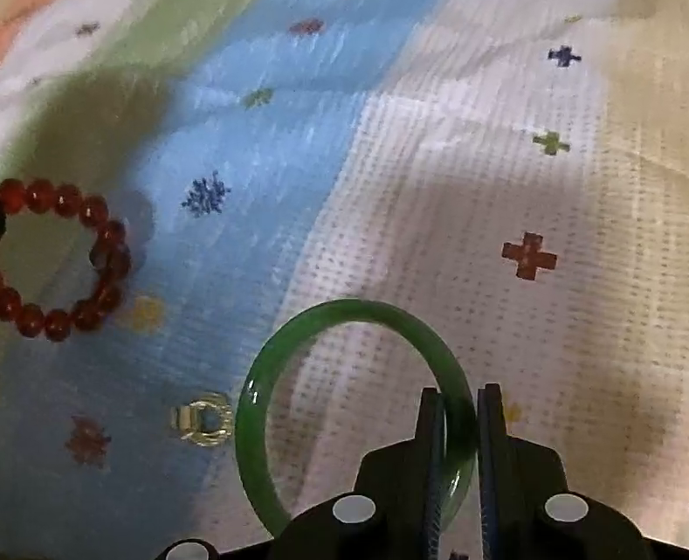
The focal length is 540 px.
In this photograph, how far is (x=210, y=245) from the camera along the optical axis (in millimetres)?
220

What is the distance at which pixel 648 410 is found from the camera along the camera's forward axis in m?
0.155

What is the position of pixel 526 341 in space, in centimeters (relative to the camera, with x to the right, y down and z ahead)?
(6.1, 2.1, 17.5)

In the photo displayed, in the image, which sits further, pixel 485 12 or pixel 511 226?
pixel 485 12

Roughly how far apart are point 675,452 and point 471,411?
0.087m

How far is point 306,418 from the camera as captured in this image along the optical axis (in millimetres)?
179

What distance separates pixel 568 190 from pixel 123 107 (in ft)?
0.772

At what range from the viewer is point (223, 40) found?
0.946 feet

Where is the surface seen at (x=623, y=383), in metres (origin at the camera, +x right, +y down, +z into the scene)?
(0.092, 0.035, 0.161)

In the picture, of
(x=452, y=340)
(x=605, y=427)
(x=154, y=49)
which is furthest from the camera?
(x=154, y=49)

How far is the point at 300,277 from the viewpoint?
20.4 centimetres

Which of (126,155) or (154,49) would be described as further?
(154,49)

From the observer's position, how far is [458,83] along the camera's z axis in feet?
0.776

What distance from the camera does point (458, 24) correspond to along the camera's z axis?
26.4 cm

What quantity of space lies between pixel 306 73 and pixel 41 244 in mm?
158

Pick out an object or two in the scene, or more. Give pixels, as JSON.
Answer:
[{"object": "green jade bangle", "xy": [261, 398]}, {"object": "bracelet", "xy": [108, 250]}]

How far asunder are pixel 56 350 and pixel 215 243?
0.086m

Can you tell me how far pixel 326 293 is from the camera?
199 millimetres
